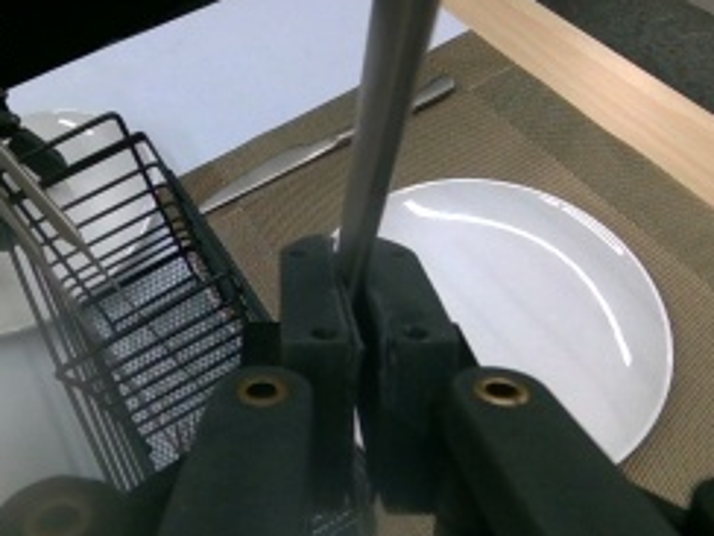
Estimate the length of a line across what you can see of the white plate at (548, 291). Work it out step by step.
Actual size ≈ 18.5 cm
Edges: (403, 192), (667, 386)
Size in the image = sqrt((667 - 403)^2 + (386 - 192)^2) = 328 px
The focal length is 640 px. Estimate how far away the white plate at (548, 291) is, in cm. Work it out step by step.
Depth = focal length * actual size / size in the image = 640 * 18.5 / 328 = 36.1 cm
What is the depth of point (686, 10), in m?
1.483
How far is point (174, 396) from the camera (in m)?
0.369
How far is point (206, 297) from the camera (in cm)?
40.9
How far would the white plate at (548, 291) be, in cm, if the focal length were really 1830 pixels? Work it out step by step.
Depth = focal length * actual size / size in the image = 1830 * 18.5 / 328 = 103.2 cm
